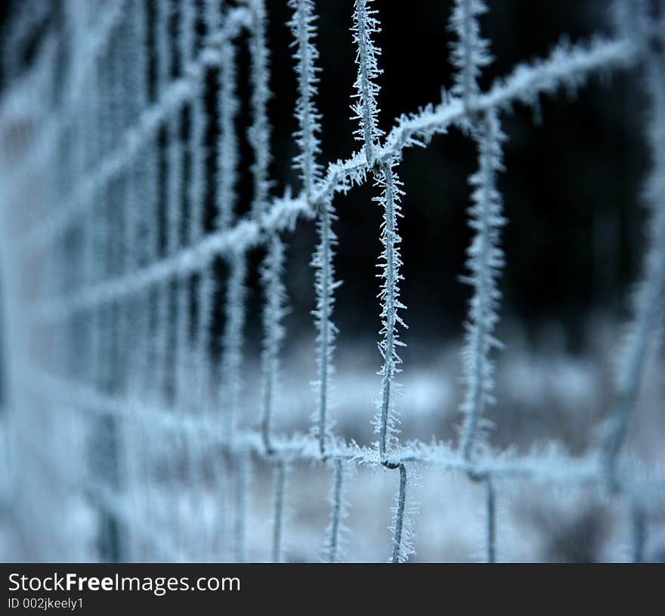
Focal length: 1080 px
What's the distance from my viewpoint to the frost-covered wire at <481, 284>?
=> 46.8 centimeters
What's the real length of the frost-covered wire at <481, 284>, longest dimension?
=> 15.0 centimeters
